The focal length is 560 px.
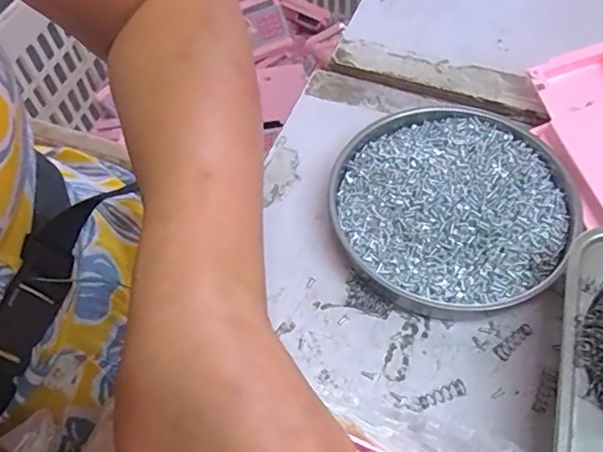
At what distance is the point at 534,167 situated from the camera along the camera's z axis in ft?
1.07

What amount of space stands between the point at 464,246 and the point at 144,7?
210mm

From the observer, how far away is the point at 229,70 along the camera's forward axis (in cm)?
27.6

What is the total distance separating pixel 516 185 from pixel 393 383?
0.14m

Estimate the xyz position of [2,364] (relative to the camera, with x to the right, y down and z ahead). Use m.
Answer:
(-0.156, 0.073, 0.291)

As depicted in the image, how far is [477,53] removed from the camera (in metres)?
0.40

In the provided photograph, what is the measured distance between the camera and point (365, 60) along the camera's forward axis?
397mm

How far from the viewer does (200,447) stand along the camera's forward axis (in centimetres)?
15.9

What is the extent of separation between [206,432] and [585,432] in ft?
0.53

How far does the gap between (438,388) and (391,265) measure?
0.225 ft

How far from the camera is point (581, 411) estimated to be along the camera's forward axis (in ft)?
0.76

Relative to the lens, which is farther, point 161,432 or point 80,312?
point 80,312

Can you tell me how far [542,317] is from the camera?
0.30 metres

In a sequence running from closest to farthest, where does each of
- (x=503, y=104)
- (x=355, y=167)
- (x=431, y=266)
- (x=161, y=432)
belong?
(x=161, y=432)
(x=431, y=266)
(x=355, y=167)
(x=503, y=104)

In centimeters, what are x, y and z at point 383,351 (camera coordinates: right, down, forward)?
(4.3, 6.6, 29.0)

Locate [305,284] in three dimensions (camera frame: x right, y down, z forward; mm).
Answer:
(2, 33, 312)

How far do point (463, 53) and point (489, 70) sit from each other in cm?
2.4

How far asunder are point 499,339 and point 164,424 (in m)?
0.19

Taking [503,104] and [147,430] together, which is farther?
[503,104]

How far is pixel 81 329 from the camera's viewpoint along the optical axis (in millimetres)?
345

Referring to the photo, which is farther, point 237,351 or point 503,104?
point 503,104

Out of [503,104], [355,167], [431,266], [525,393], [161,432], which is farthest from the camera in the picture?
[503,104]

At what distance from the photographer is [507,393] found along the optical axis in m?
0.28
